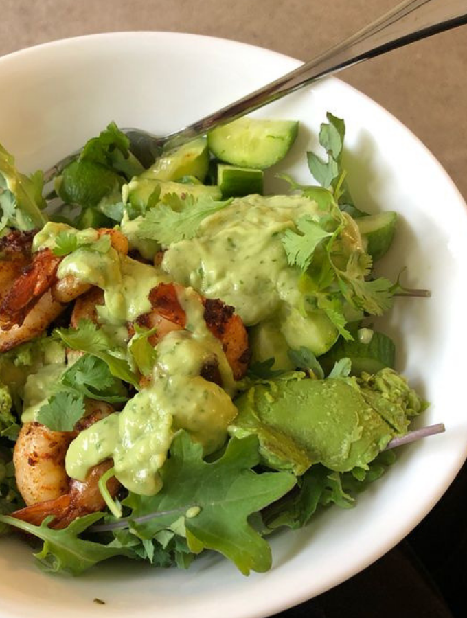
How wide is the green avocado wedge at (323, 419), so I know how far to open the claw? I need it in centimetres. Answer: 2.9 cm.
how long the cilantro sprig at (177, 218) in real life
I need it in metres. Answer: 0.035 m.
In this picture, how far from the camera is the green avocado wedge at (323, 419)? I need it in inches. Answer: 13.8 in.
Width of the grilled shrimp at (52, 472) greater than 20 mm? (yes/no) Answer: Yes.
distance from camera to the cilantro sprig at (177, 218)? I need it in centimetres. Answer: 37.6 cm.
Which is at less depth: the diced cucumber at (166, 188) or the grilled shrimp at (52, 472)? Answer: The grilled shrimp.
